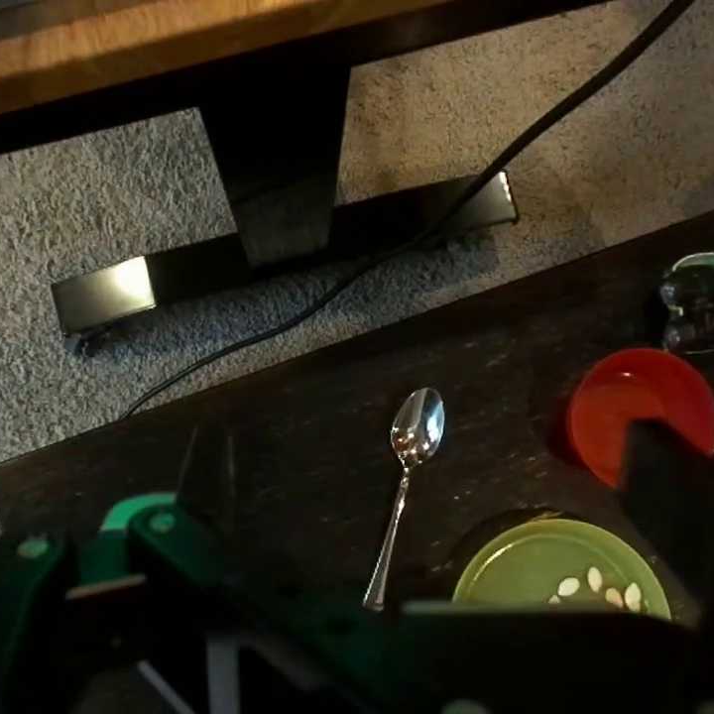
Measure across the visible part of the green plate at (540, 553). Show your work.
Physical span ≈ 15.2 cm
Opposite edges: (472, 560), (652, 571)
Span in pixels = √((652 − 472)² + (571 − 560)²) = 180 px
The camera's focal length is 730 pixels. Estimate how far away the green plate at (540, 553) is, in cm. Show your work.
Distance from the camera = focal length × physical span / span in pixels = 730 × 15.2 / 180 = 61.6 cm
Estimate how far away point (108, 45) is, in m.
0.352
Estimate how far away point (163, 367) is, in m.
1.083
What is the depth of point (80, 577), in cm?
11.0
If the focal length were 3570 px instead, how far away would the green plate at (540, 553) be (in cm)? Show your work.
Distance from the camera = focal length × physical span / span in pixels = 3570 × 15.2 / 180 = 301.5 cm
